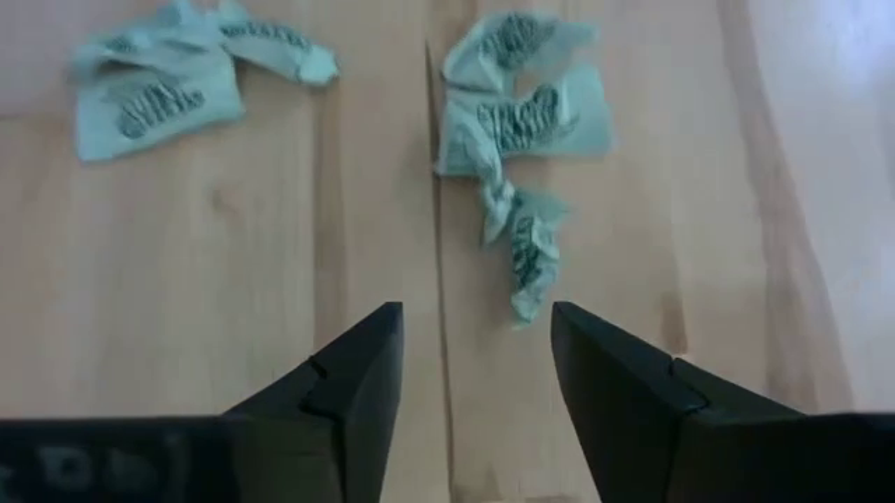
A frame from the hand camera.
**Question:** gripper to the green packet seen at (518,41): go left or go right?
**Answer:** Confirmed: right.

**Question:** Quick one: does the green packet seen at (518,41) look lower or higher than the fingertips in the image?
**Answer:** In the image, the green packet seen at (518,41) appears higher than the fingertips.

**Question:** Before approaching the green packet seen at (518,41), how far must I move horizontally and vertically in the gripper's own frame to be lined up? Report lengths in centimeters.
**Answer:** It's 1.6 cm right and 6.8 cm up in the gripper's frame.

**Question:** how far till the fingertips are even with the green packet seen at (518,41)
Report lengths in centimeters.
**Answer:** Around 8.5 cm forward.

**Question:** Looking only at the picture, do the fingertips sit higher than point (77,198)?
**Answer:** No.

